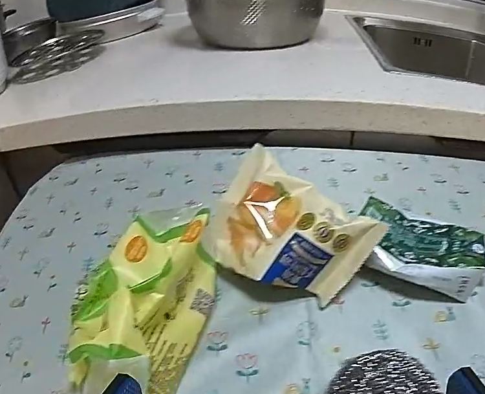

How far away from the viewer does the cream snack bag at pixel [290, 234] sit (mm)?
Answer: 295 millimetres
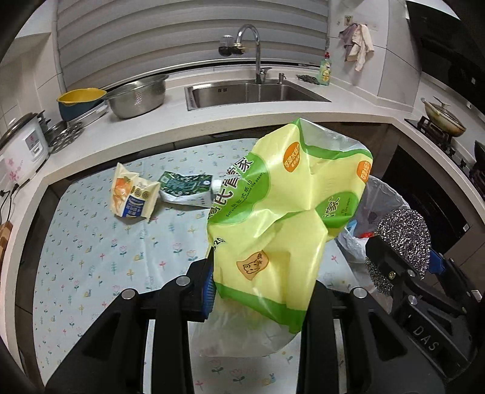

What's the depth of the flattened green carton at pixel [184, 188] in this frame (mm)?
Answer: 347 millimetres
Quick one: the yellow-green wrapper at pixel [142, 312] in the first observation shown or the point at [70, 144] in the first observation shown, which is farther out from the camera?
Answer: The point at [70, 144] in the first observation shown
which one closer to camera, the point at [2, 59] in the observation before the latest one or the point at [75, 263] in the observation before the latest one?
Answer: The point at [75, 263] in the observation before the latest one
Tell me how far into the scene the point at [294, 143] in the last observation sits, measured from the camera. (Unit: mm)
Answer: 121 millimetres
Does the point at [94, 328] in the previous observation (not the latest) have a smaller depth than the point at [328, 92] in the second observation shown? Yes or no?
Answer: Yes
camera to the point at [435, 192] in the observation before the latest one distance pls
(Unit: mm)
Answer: 411 millimetres
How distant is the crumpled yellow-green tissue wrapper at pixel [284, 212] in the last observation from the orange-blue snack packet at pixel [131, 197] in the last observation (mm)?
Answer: 296 millimetres
